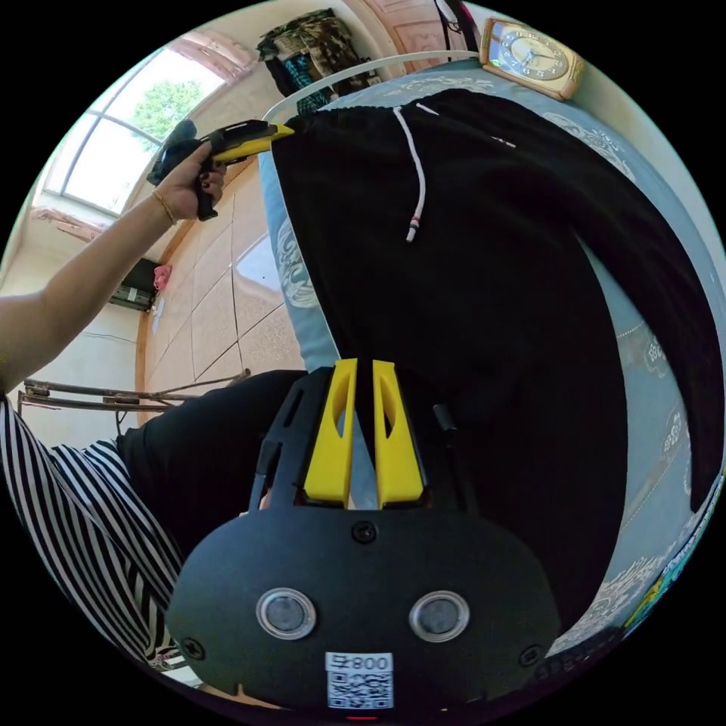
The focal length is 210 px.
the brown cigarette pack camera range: Not in frame.
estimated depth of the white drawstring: 13 cm.
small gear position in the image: Not in this picture.
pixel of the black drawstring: No black drawstring in view.
